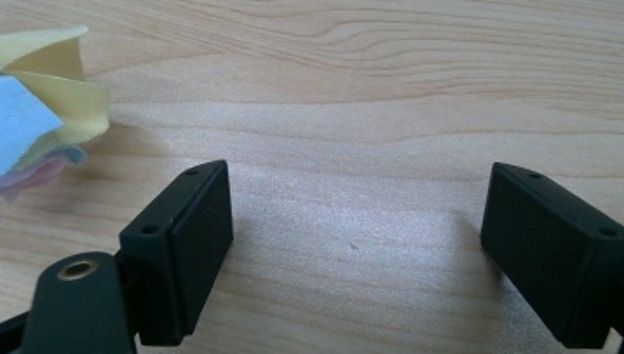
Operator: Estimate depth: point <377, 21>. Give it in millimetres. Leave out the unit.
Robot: 141
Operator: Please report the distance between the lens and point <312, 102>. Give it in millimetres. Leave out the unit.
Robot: 124
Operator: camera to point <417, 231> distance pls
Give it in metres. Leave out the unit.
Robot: 0.102
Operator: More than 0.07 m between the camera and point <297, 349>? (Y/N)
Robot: Y
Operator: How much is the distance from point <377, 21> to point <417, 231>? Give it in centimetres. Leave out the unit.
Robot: 8.3
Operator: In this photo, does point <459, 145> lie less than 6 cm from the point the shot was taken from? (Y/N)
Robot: N
